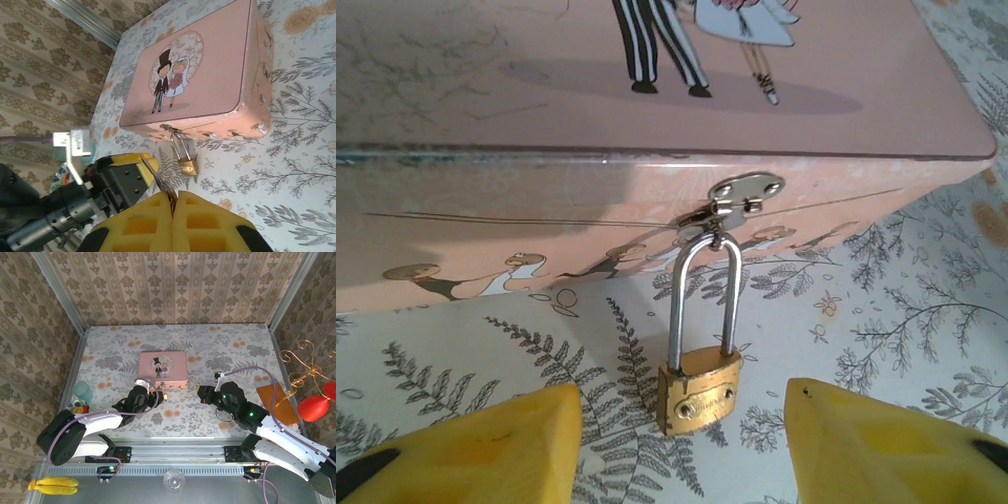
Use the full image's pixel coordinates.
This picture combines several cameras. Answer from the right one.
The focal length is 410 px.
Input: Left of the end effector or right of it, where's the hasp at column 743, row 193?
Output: right
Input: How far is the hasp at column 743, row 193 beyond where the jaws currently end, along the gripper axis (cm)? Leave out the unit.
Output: 3.5
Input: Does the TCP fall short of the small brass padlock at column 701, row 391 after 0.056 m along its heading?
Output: no
